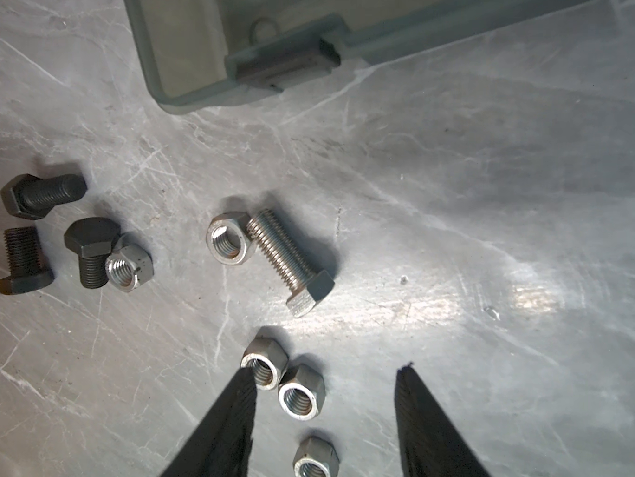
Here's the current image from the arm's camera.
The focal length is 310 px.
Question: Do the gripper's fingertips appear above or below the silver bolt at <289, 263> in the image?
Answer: below

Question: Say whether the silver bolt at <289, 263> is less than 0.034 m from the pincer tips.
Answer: no

